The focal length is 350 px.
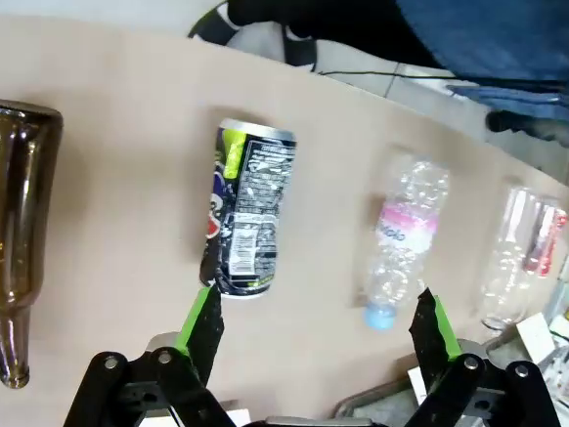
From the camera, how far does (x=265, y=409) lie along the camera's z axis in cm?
33.9

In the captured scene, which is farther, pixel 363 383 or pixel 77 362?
pixel 363 383

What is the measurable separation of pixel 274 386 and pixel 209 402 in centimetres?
28.9

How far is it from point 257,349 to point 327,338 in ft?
0.301

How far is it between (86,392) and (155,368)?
0.88 inches

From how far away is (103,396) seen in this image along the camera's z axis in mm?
79

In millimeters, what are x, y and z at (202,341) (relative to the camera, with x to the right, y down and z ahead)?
(-30, 46, 121)

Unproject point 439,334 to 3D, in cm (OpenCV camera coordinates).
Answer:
(5.4, 4.2, 11.0)

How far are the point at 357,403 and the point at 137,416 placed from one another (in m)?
0.407

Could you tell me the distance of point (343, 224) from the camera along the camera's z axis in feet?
1.092

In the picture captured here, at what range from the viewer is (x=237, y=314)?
28.3cm

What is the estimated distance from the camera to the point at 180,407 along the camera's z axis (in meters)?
0.076

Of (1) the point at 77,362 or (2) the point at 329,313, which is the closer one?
(1) the point at 77,362

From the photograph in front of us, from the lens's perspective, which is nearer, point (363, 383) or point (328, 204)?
point (328, 204)

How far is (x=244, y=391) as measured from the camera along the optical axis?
312 mm

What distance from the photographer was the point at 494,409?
0.086 meters

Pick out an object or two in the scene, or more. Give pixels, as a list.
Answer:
- can [244, 209]

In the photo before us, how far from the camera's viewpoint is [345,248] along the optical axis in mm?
344
